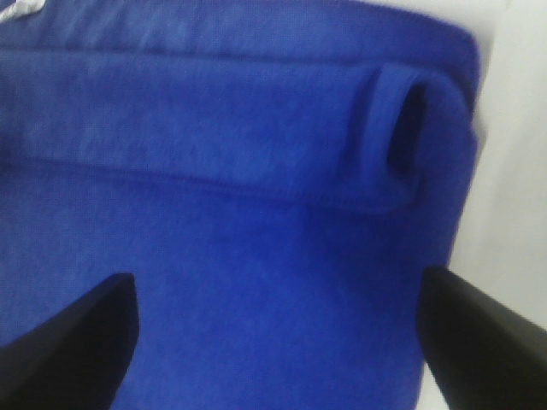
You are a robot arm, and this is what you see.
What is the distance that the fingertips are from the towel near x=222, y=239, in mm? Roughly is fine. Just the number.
86
